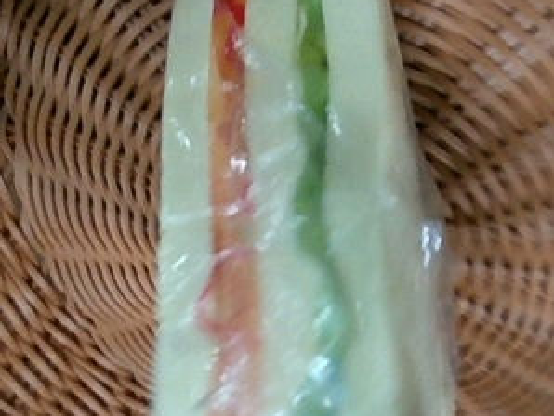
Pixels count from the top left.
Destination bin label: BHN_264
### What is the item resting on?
A brown woven wicker surface

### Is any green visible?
Yes, there is a green strip visible.

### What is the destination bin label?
BHN_264

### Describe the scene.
A sandwich-like item with pale layers stands out in the middle of the view, wrapped in shiny clear plastic. Strips of reddish-orange and green filling show between the layers. Brown woven wicker surrounds it on both sides.

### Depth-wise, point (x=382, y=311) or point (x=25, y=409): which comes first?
Point (x=382, y=311).

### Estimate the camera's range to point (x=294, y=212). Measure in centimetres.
~13.4 centimetres.

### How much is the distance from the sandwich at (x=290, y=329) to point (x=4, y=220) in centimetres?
~14.8 centimetres.

